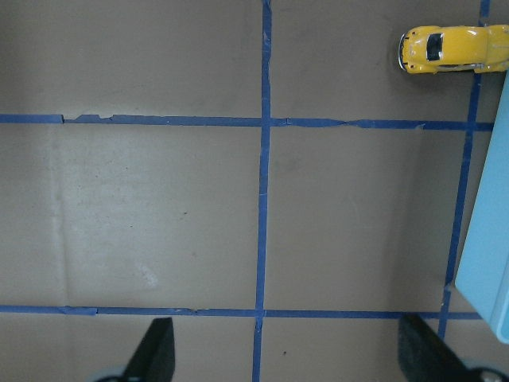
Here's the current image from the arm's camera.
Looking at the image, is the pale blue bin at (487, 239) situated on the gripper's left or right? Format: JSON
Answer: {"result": "right"}
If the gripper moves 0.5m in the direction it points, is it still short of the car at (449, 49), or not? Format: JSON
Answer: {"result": false}
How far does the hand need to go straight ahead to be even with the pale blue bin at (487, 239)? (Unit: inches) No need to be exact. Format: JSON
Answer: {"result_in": 10}
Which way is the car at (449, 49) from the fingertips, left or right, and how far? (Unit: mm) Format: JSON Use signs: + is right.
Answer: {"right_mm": 183}
